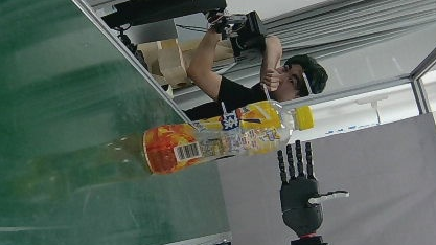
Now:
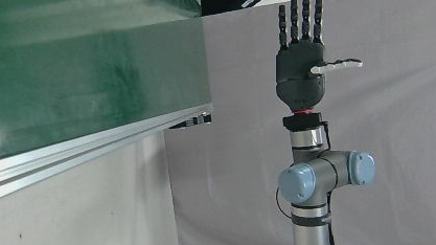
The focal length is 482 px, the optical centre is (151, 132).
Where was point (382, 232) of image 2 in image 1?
out of view
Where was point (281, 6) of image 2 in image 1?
[279, 151]
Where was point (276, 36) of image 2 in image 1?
[278, 174]
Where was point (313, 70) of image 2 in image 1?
[310, 201]
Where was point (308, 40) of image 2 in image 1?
[304, 177]
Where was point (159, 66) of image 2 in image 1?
[192, 202]
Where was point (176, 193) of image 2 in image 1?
out of view
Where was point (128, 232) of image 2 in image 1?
out of view
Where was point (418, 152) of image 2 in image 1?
out of view
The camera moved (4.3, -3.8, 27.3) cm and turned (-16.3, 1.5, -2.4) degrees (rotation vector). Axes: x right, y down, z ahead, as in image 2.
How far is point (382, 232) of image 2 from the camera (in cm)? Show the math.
In image 1: out of view, so can't triangulate
Depth ≈ 143.3 cm
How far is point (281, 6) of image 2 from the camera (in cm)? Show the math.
In image 1: (279, 151)
Lens distortion: small
With the camera's turn undone = (279, 151) rotated by (16.3, -1.5, 2.4) degrees = (271, 17)
Parallax in y = 17 - 6 = 11 px
Pixels from centre = 17 - 132 = -115 px
Depth = (focal length * move down - pixels from centre * move ahead) / parallax = (482 * (-3.8) - (-115) * 27.3) / 11 = (-1831.6 - (-3139.5)) / 11 = 1307.9 / 11 = 118.9 cm
